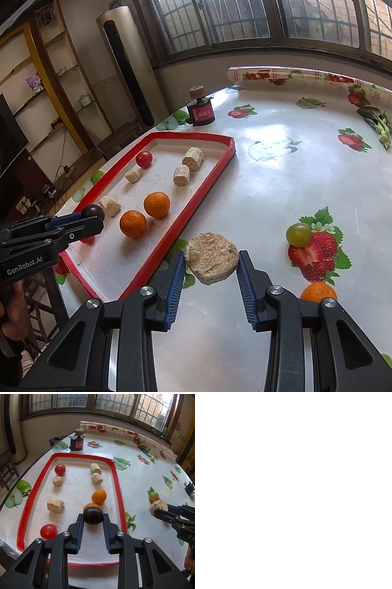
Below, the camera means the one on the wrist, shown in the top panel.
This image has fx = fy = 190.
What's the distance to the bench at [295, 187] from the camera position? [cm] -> about 22.2 cm
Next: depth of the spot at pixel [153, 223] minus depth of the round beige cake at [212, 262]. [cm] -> about 14.2 cm
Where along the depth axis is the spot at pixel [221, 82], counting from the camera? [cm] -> about 143.3 cm
